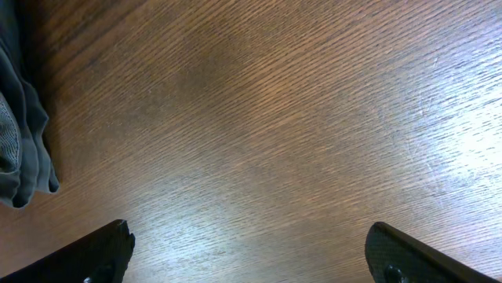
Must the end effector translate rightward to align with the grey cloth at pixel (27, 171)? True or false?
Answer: False
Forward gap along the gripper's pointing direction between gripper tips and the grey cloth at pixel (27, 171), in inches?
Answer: 4.6
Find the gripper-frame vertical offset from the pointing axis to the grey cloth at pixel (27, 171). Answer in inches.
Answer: 1.8 down
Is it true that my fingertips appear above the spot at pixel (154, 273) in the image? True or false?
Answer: True
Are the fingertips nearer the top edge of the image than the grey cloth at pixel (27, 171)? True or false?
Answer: False
